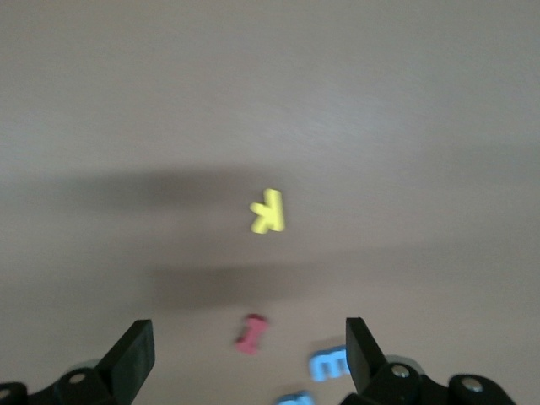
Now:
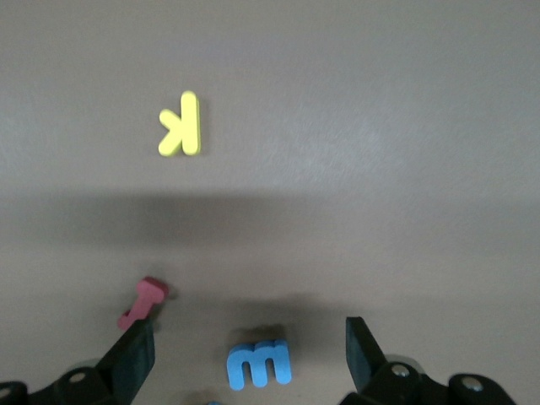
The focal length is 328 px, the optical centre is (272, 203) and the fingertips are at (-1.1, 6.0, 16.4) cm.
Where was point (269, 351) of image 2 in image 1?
[339, 353]
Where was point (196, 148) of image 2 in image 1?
[280, 226]
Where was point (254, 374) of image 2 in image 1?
[329, 369]
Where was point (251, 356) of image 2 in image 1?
[327, 358]
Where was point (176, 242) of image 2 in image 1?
[271, 289]
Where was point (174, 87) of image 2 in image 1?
[258, 186]
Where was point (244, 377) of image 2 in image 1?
[322, 372]
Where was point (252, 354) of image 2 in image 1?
[327, 357]
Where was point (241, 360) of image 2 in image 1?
[320, 362]
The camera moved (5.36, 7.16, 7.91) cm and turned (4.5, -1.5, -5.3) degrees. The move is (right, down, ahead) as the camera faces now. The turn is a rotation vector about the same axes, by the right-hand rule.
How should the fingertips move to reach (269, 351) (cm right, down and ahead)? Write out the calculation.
In image 1: (339, 353)
Lens distortion: small
Without the rotation = (339, 353) rotated by (-4.5, 1.5, 5.3) degrees = (335, 393)
Parallax in x = 335 - 269 = 66 px
Pixels from centre = 335 - 272 = 63 px
Depth = (focal length * move right - pixels from centre * move ahead) / parallax = (328 * 5.36 - 63 * 7.91) / 66 = (1758.08 - 498.33) / 66 = 1259.75 / 66 = 19.1 cm
Right of the camera = (x - centre x) * depth / focal length = (269 - 272) * 19.1 / 328 = -0.2 cm
Down from the camera = (y - centre y) * depth / focal length = (351 - 203) * 19.1 / 328 = 8.6 cm
Offset = (right, down, depth) - fingertips = (-0.2, 8.6, 19.1) - (-1.1, 6.0, 16.4) = (0.9, 2.6, 2.7) cm
Between the fingers? no
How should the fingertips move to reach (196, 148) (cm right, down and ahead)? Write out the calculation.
In image 1: (280, 226)
Lens distortion: small
Without the rotation = (280, 226) rotated by (-4.5, 1.5, 5.3) degrees = (285, 253)
Parallax in y = 253 - 148 = 105 px
Pixels from centre = 253 - 203 = 50 px
Depth = (focal length * move down - pixels from centre * move ahead) / parallax = (328 * 7.16 - 50 * 7.91) / 105 = (2348.48 - 395.5) / 105 = 1952.98 / 105 = 18.6 cm
Right of the camera = (x - centre x) * depth / focal length = (196 - 272) * 18.6 / 328 = -4.3 cm
Down from the camera = (y - centre y) * depth / focal length = (148 - 203) * 18.6 / 328 = -3.1 cm
Offset = (right, down, depth) - fingertips = (-4.3, -3.1, 18.6) - (-1.1, 6.0, 16.4) = (-3.2, -9.1, 2.2) cm
Between the fingers? no
